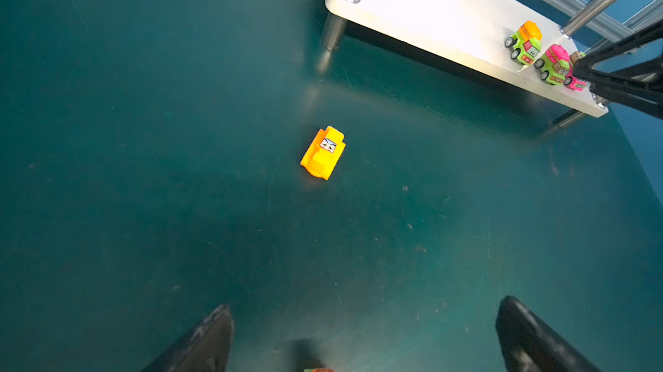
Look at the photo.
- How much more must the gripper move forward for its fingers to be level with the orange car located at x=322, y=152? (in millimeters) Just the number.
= 149
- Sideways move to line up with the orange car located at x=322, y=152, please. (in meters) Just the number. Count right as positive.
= -0.033
